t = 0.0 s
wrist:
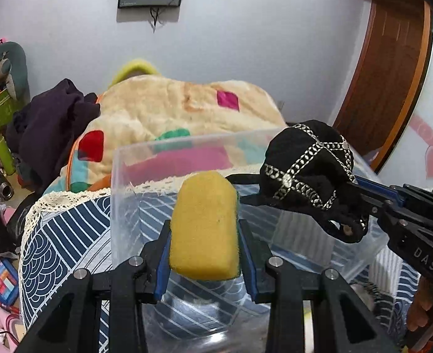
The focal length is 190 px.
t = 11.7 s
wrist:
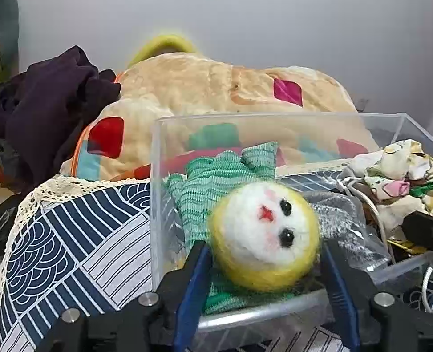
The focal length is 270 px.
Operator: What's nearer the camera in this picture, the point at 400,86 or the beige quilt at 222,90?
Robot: The beige quilt at 222,90 is closer to the camera.
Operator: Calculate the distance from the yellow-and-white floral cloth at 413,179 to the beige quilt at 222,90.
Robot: 551 millimetres
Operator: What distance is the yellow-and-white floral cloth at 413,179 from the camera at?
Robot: 139 millimetres.
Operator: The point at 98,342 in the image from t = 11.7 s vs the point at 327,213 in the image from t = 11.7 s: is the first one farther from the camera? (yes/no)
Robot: No.
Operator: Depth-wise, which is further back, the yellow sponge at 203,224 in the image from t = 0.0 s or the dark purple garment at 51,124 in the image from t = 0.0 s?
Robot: The dark purple garment, I'd say.
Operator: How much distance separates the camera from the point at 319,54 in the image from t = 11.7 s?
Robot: About 1414 millimetres from the camera.
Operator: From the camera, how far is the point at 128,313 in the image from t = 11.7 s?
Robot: It's about 75 millimetres away.
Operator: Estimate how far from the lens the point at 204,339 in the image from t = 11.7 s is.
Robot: Around 120 millimetres.
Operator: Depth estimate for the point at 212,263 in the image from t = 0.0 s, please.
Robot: 83 millimetres.
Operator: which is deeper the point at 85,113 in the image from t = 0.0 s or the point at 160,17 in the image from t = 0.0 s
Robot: the point at 160,17 in the image from t = 0.0 s
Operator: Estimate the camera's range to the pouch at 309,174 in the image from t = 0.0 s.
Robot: Approximately 128 millimetres.
